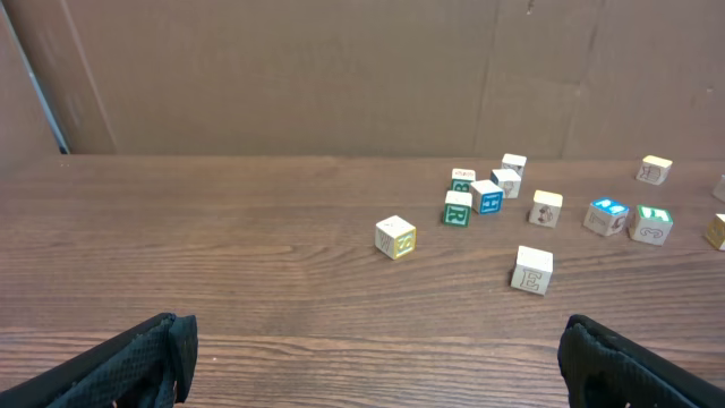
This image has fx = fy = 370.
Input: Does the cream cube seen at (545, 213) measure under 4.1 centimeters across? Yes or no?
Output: yes
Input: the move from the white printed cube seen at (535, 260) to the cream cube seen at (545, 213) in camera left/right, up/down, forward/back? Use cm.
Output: right by 5.7, then up by 4.0, then forward by 9.6
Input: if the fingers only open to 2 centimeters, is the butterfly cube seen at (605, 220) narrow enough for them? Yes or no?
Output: no
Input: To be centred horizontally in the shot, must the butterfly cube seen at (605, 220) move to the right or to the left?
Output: left
